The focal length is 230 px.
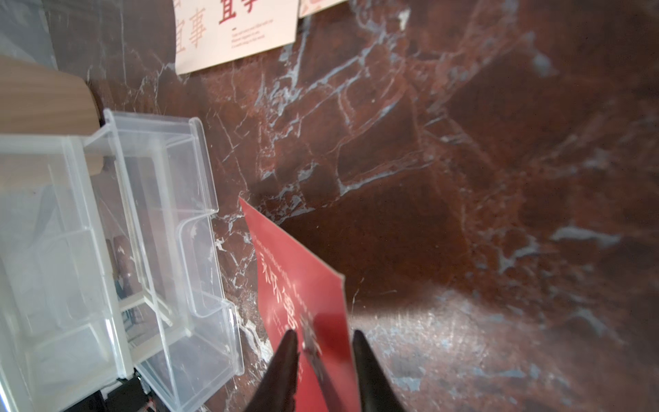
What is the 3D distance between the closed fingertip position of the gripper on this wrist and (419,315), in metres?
0.053

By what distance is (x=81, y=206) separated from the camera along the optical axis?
0.684 feet

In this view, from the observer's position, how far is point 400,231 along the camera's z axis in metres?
0.114

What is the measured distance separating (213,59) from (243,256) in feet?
0.478

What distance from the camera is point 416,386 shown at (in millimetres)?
124

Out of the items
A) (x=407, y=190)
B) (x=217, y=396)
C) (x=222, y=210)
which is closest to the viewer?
(x=407, y=190)

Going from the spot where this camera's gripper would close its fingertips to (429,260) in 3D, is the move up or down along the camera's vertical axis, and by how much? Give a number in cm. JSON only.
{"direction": "up", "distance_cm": 2.8}

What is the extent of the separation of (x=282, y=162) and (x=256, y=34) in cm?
7.3

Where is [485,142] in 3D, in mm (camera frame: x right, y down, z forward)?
(62, -23, 88)

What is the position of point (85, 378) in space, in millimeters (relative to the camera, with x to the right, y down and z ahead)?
(-228, 154, 223)

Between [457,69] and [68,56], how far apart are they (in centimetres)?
67.7

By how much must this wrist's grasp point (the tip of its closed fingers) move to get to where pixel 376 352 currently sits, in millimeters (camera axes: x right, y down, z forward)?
(31, 29, 41)

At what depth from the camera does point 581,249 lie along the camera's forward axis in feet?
0.255

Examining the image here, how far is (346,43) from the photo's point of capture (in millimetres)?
113

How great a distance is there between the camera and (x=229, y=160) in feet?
0.617

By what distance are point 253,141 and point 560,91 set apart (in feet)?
0.514

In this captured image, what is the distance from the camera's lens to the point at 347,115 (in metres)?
0.119

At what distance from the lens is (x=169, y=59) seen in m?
0.217

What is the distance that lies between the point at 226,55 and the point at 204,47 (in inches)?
1.22

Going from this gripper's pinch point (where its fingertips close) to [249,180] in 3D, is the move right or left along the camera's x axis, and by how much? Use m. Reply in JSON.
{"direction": "left", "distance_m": 0.056}

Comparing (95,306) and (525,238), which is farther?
(95,306)

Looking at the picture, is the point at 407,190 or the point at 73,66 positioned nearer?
the point at 407,190

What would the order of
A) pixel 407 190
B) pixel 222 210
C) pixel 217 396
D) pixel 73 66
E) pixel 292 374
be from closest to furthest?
pixel 292 374 < pixel 407 190 < pixel 222 210 < pixel 217 396 < pixel 73 66

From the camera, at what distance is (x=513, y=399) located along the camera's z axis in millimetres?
98

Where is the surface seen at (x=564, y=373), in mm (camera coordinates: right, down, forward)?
(91, 58, 86)

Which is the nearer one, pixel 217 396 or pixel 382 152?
pixel 382 152

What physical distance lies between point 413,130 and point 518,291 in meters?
0.073
